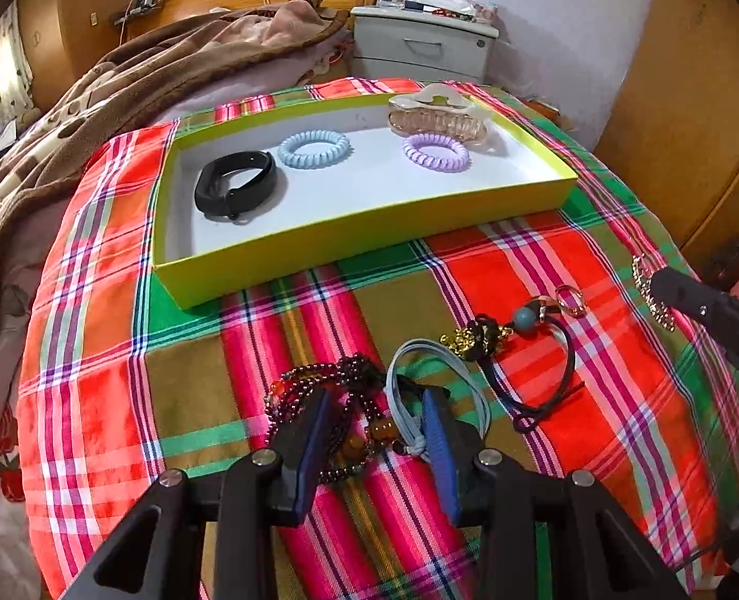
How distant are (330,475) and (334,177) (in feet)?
0.596

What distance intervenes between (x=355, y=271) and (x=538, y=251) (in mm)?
120

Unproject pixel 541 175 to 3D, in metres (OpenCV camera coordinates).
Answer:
(0.142, -0.106, 0.224)

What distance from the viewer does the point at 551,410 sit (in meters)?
0.125

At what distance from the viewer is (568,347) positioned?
13.9 cm

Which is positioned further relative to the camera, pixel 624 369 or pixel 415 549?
pixel 624 369

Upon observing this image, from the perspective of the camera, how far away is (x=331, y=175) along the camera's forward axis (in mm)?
209

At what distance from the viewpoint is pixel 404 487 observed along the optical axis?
0.357ft

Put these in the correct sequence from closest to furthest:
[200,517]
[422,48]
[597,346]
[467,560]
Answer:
[200,517]
[467,560]
[597,346]
[422,48]

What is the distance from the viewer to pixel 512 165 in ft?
0.790

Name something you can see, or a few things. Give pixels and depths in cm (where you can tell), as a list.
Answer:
- dark beaded bracelet (361, 374)
- yellow-green tray (359, 238): 15.8 cm
- grey elastic band (432, 378)
- plaid cloth (95, 373)

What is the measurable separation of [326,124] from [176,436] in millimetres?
249

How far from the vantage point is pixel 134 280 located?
153mm

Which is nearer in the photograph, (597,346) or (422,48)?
(597,346)

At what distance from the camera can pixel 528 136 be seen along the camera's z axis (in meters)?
0.220

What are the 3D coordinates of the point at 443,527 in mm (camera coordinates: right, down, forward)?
(29, 89, 99)

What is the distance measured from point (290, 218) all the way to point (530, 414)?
166 millimetres

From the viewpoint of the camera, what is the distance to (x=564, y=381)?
13.3 centimetres
